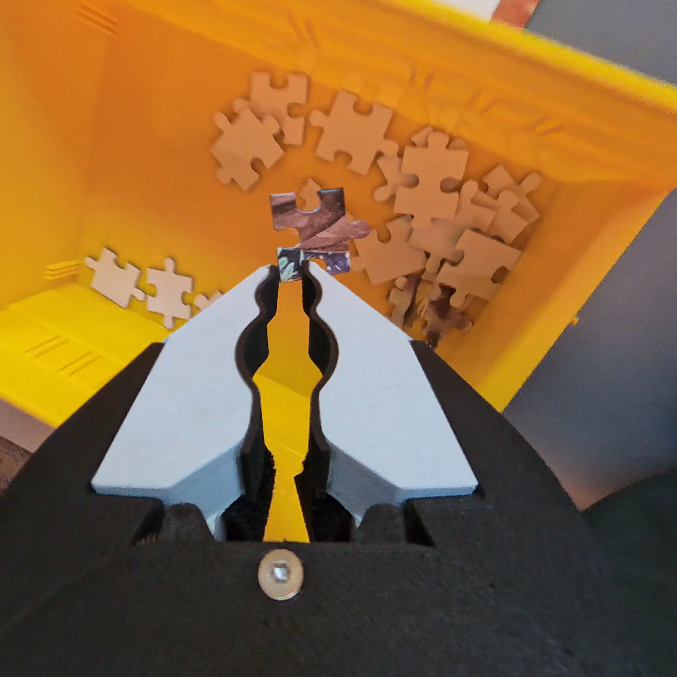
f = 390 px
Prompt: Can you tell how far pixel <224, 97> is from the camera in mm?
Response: It's roughly 202 mm from the lens.

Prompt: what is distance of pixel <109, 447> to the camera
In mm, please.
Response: Its depth is about 68 mm.

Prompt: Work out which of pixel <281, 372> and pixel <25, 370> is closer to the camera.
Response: The nearer one is pixel <25, 370>.

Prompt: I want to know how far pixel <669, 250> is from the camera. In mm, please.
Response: It's 211 mm away.

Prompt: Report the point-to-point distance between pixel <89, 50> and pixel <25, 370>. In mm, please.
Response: I get 182 mm.

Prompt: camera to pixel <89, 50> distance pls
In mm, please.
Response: Around 189 mm.

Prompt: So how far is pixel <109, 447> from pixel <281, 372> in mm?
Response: 201 mm or so.

